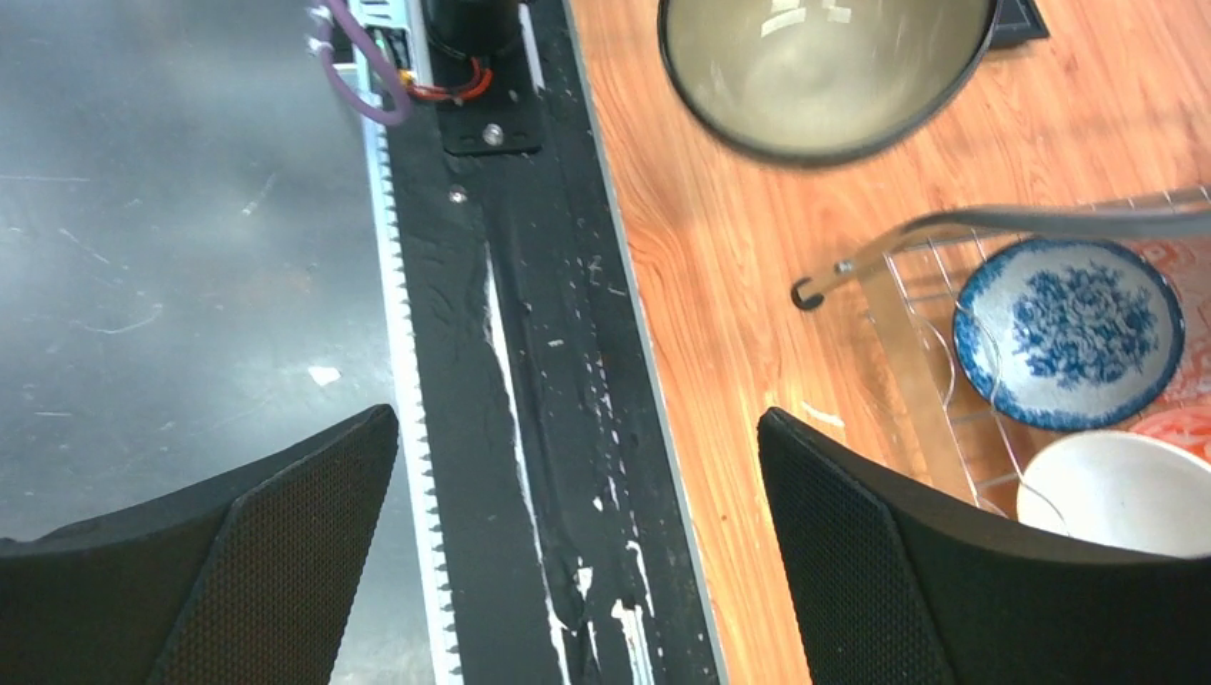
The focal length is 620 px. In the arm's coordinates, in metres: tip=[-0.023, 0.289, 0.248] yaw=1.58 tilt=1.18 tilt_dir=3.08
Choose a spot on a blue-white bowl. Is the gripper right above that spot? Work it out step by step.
Blue-white bowl: pixel (1070, 328)
Where the gripper would land: (522, 487)
Error right in the image ≈ 0.344 m
Error up in the image ≈ 0.100 m
Image right, in the arm's axes = (cos(yaw), sin(yaw)) = (cos(1.58), sin(1.58)) = (-0.009, 1.000)
Image up, in the arm's axes = (-sin(yaw), cos(yaw)) = (-1.000, -0.009)
Move = error right × image right + error up × image up = 0.344 × (-0.009, 1.000) + 0.100 × (-1.000, -0.009) = (-0.103, 0.343) m
New position = tip + move = (-0.023, 0.289) + (-0.103, 0.343) = (-0.126, 0.632) m
Length of the move = √((-0.103)² + 0.343²) = 0.358 m
Lined up (within 0.02 m)? 0.358 ≥ 0.02, so no
